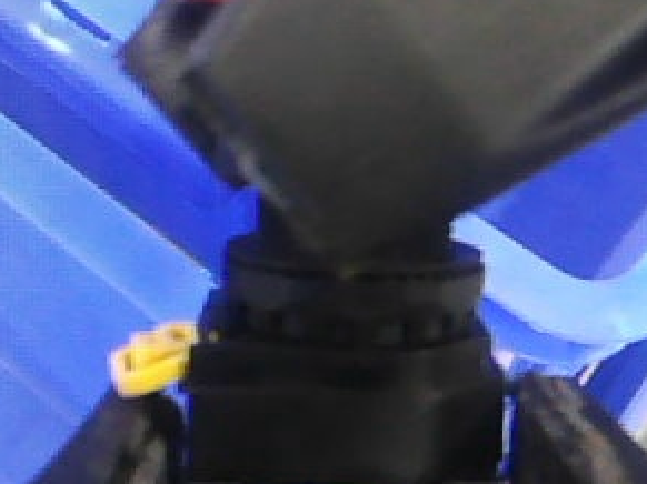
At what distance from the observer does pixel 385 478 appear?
0.103m

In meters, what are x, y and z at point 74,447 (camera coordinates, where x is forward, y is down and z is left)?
(0.101, 0.019, 0.023)

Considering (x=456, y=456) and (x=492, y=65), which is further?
(x=456, y=456)

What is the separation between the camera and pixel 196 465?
0.105 meters

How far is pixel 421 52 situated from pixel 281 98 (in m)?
0.010

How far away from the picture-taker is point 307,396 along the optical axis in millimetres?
102

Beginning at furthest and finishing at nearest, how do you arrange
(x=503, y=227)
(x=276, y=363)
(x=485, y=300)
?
(x=503, y=227) > (x=485, y=300) > (x=276, y=363)

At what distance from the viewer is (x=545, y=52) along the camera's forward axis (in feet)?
0.248

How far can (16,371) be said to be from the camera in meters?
0.387

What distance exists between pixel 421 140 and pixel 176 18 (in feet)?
0.080

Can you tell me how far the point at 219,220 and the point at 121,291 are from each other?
8.4cm

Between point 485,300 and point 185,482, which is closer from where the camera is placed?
point 185,482

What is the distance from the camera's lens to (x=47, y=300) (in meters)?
0.285

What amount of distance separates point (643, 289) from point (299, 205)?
18.4cm

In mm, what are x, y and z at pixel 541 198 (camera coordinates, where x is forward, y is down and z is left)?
(468, -19, -94)

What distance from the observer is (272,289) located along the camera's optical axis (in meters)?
0.103

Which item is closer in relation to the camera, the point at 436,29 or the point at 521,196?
the point at 436,29

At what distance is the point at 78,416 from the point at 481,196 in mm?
323

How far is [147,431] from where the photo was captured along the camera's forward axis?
0.103 meters

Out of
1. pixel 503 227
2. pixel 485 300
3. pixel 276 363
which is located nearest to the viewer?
pixel 276 363

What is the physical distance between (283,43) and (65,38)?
230mm

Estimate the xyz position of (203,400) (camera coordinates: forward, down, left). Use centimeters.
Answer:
(10.3, 1.5, 1.1)

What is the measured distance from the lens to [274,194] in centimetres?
8.0
